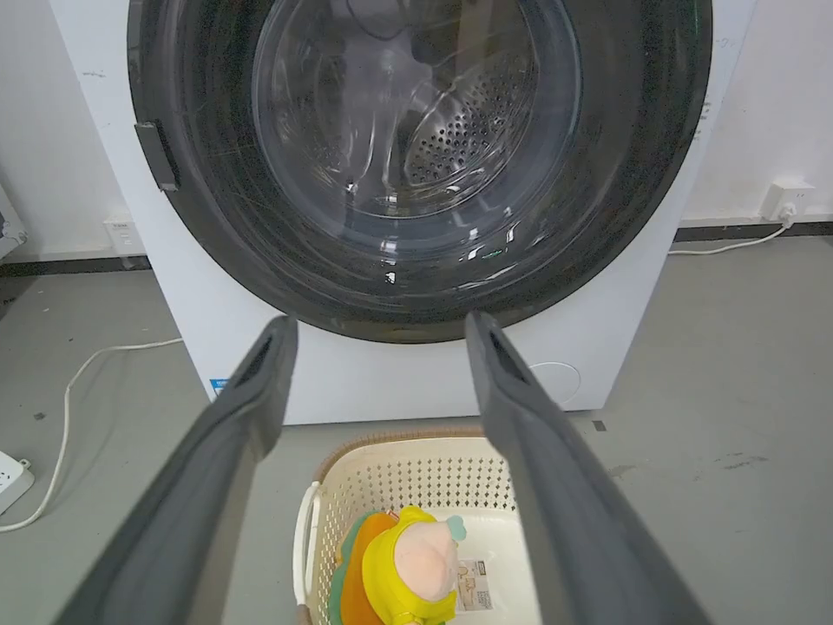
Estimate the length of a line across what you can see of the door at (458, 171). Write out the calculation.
Actual span: about 47.8 cm
Endpoints: (154, 171), (677, 171)
Span in pixels = 677 - 154 = 523 px
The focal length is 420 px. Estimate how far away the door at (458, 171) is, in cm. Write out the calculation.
Depth = focal length * actual span / span in pixels = 420 * 47.8 / 523 = 38.4 cm
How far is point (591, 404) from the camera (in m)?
0.660
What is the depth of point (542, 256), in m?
0.438
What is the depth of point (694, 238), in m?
1.097
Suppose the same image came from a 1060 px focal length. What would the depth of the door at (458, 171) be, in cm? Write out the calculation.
Depth = focal length * actual span / span in pixels = 1060 * 47.8 / 523 = 96.9 cm
